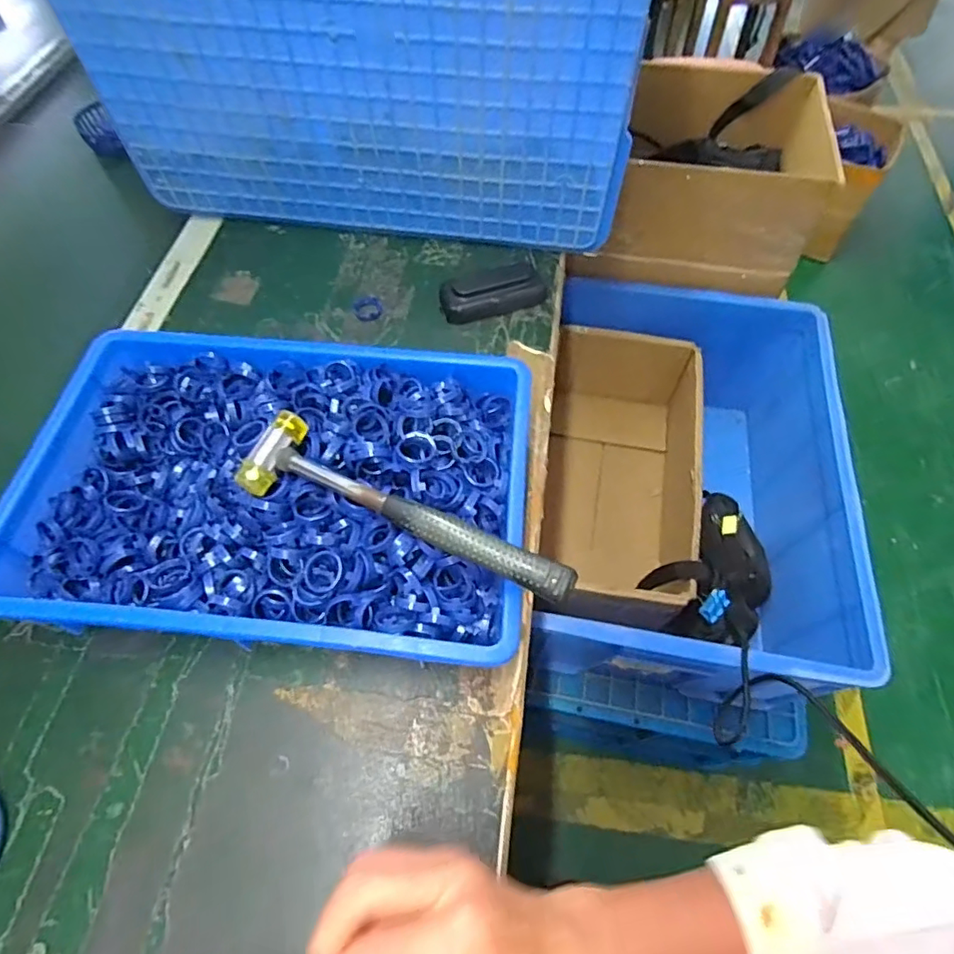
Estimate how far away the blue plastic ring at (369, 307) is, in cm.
56.8
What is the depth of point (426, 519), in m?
0.351
